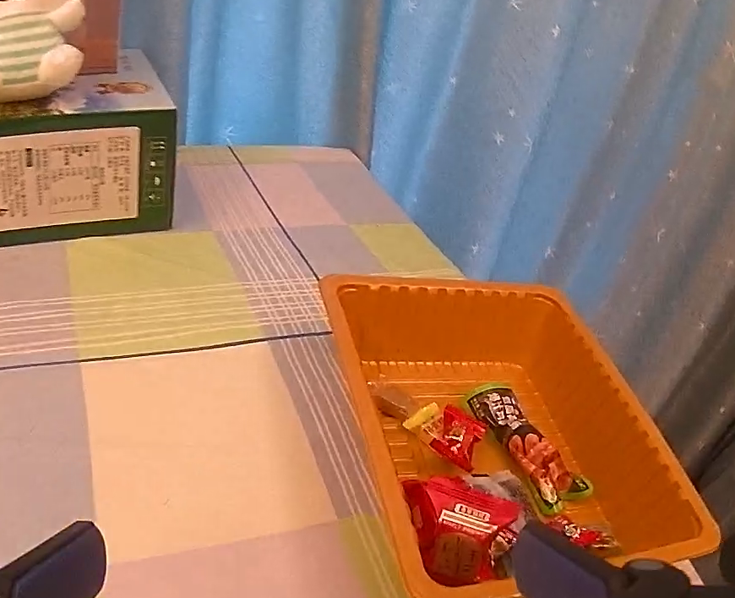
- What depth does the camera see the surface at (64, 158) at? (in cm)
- 51.2 centimetres
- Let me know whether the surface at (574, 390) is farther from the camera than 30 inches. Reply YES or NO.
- NO
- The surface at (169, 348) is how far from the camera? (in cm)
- 46.3 centimetres
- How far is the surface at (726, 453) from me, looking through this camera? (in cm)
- 123.2 centimetres
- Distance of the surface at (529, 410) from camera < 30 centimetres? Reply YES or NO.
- NO
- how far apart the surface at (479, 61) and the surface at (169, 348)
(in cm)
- 66.2 centimetres
